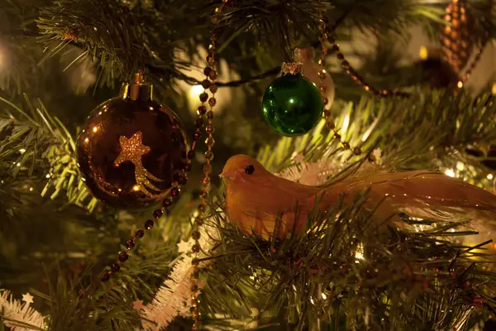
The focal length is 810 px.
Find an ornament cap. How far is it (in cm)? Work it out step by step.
Position in the image: (137, 88)
Endpoints: (121, 89), (152, 88)
Size in the image = sqrt((152 - 121)^2 + (89 - 88)^2) = 31 px
Actual size ≈ 1.7 cm
Distance from the camera = focal length * actual size / size in the image = 810 * 1.7 / 31 = 44.4 cm
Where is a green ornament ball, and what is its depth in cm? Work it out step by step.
Position in the image: (293, 104)
Endpoints: (289, 73), (294, 135)
Size in the image = sqrt((294 - 289)^2 + (135 - 73)^2) = 62 px
Actual size ≈ 3.4 cm
Distance from the camera = focal length * actual size / size in the image = 810 * 3.4 / 62 = 44.4 cm
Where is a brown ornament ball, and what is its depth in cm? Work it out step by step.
Position in the image: (131, 148)
Endpoints: (121, 208), (141, 79)
Size in the image = sqrt((141 - 121)^2 + (208 - 79)^2) = 131 px
Actual size ≈ 7.0 cm
Distance from the camera = focal length * actual size / size in the image = 810 * 7.0 / 131 = 43.3 cm
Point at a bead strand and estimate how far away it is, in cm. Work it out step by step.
Position in the image: (164, 203)
Endpoints: (105, 281), (206, 107)
Size in the image = sqrt((206 - 105)^2 + (281 - 107)^2) = 201 px
Actual size ≈ 11.2 cm
Distance from the camera = focal length * actual size / size in the image = 810 * 11.2 / 201 = 45.1 cm
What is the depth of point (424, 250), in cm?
39.3
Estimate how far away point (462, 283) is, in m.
0.382
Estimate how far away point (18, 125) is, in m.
0.485
